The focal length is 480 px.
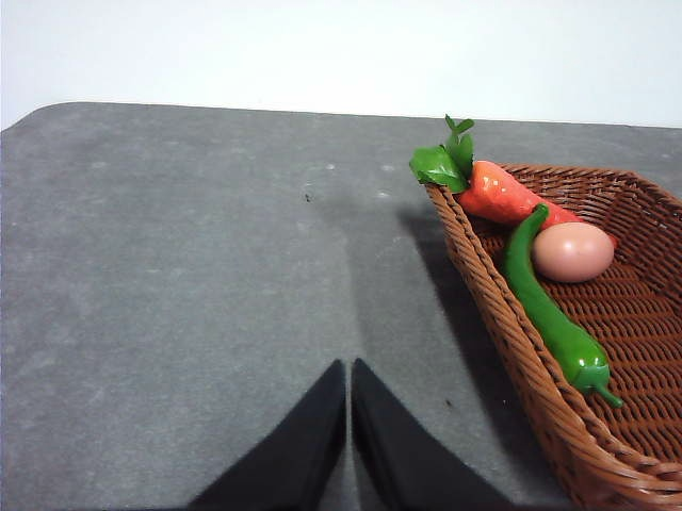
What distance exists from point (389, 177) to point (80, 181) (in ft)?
1.05

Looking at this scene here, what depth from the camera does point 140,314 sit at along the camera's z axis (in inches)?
12.84

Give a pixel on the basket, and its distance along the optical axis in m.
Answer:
[512,340], 0.236 m

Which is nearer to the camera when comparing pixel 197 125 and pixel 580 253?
pixel 580 253

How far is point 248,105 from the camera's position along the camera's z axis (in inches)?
28.42

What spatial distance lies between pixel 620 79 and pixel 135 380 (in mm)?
788

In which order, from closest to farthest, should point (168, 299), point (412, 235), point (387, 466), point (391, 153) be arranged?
point (387, 466) → point (168, 299) → point (412, 235) → point (391, 153)

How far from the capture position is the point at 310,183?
51.9cm

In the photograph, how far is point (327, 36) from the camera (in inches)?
26.64

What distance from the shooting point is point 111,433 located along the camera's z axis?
0.815ft

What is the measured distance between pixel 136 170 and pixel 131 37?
25.8 cm

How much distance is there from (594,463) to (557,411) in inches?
0.92

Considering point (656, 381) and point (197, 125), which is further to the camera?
point (197, 125)

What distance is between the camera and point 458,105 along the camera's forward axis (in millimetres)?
748

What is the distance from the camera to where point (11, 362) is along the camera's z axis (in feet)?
0.93

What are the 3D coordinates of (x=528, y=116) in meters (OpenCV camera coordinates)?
(0.282, -0.221, 0.767)

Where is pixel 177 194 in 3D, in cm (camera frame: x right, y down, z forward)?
(-16.8, -6.1, 47.5)

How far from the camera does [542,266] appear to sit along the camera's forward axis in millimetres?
356
